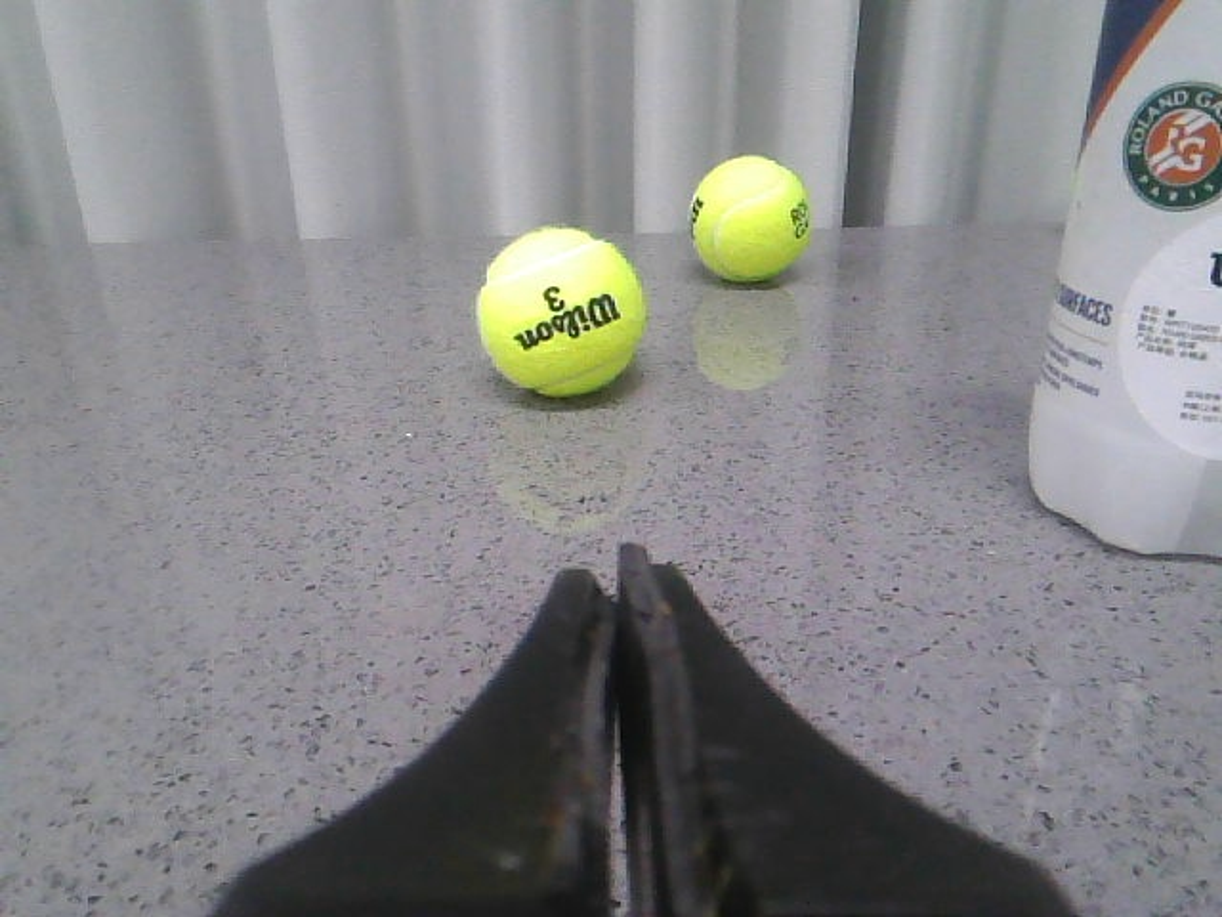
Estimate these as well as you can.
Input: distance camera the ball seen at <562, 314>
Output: 0.359 metres
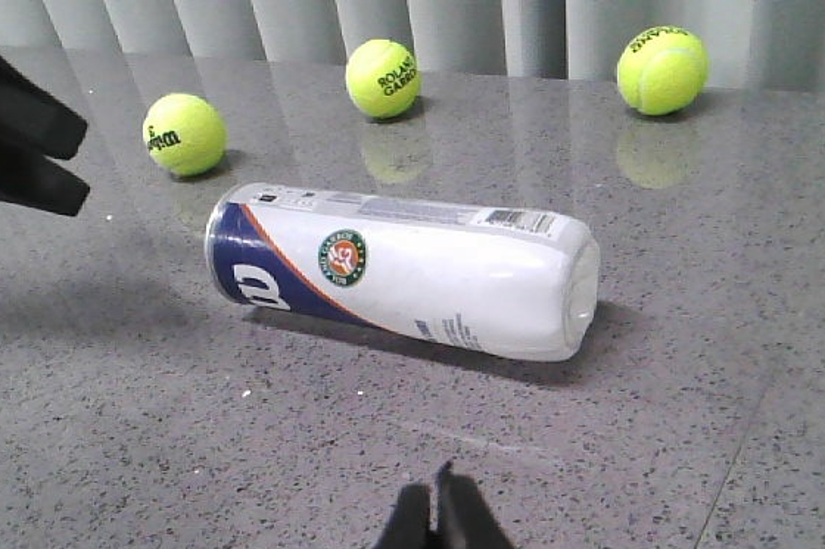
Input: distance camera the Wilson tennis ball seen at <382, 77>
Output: 0.634 metres
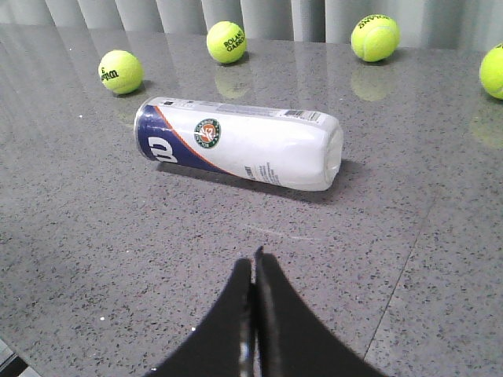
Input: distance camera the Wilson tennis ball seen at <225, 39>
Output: 0.635 metres
